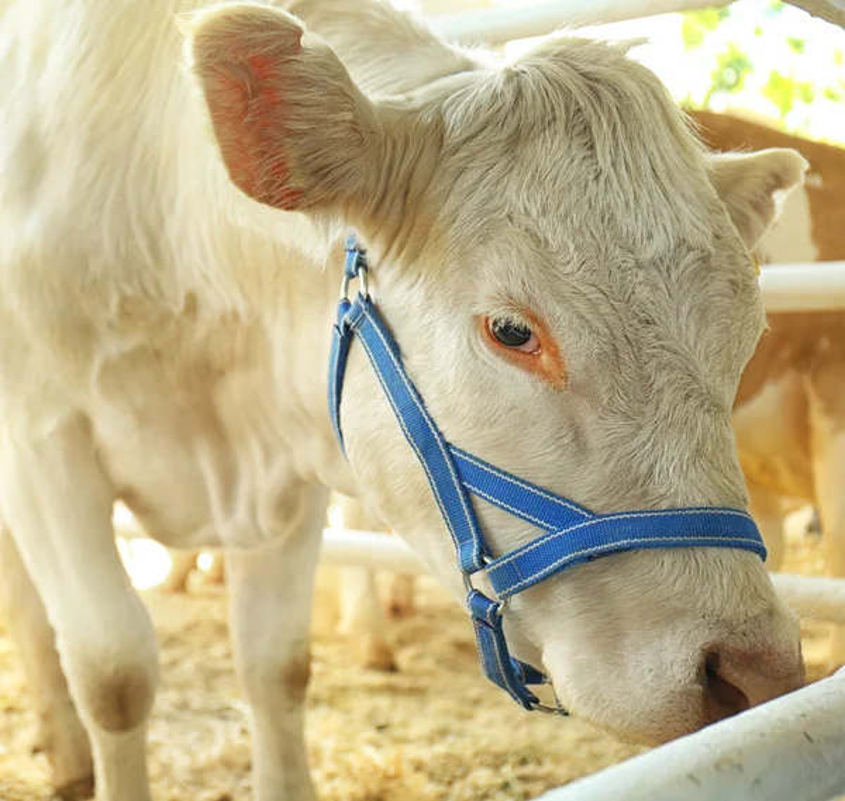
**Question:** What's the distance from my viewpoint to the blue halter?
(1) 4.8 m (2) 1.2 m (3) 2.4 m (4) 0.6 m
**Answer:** (2) 1.2 m

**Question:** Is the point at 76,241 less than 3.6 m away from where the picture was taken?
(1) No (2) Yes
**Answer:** (2) Yes

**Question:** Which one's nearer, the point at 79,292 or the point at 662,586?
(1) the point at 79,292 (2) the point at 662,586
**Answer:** (2) the point at 662,586

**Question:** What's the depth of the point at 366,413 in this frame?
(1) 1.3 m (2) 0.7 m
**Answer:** (1) 1.3 m

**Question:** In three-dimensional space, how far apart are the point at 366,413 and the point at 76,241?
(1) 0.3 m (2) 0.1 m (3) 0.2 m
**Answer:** (1) 0.3 m

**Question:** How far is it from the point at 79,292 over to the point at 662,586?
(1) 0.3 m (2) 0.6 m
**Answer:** (2) 0.6 m

